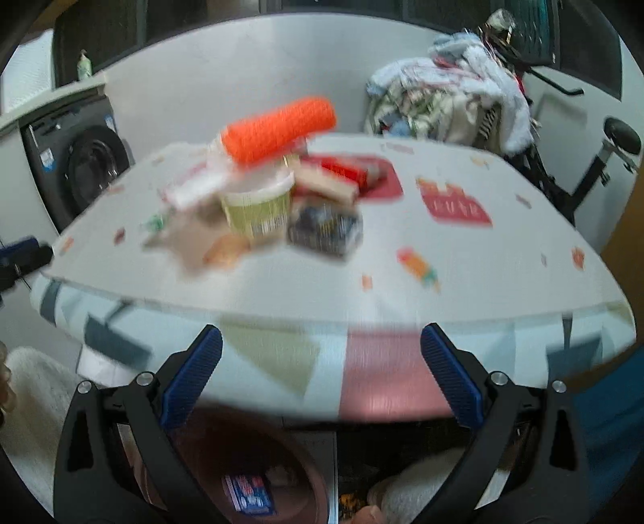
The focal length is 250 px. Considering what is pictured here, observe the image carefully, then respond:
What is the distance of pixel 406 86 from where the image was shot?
2.634 feet

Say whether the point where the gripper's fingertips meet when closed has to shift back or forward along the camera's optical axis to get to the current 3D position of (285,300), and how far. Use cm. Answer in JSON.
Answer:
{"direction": "forward", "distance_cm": 6.8}

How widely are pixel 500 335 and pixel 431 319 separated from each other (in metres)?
0.067

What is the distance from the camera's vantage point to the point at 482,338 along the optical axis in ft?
0.529

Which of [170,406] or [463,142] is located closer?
[170,406]

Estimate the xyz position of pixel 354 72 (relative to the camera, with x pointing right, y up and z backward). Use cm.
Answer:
(16.1, 92.5, -97.6)

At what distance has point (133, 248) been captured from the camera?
0.253 meters

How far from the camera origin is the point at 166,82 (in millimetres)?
805

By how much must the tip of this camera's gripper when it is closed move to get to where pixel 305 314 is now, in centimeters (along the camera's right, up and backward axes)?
(-1.4, -0.7, -5.9)

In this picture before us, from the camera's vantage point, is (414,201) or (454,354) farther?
(414,201)

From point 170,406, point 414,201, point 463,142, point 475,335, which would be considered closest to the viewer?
point 170,406

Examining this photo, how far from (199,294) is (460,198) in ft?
1.164

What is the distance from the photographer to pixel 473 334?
164 millimetres

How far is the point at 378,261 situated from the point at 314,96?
1.151 m

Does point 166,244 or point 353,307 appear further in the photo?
point 166,244

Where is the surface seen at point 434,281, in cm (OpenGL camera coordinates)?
(10.1, -2.1, -20.6)

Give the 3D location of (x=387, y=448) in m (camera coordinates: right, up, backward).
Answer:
(0.153, -0.452, -0.445)

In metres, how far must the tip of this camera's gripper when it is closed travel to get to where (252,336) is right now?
0.074

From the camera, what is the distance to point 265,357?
0.164 metres

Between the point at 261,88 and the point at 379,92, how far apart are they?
0.566m

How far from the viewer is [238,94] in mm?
965

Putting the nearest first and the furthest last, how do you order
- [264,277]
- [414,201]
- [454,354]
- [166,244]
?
[454,354], [264,277], [166,244], [414,201]

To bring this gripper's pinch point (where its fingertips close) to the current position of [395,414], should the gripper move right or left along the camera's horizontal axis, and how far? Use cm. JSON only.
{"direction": "right", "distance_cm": 4.8}

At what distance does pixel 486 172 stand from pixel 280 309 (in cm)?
48.1

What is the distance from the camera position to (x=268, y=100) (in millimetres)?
1019

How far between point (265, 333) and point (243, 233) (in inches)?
4.59

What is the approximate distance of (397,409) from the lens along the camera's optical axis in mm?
139
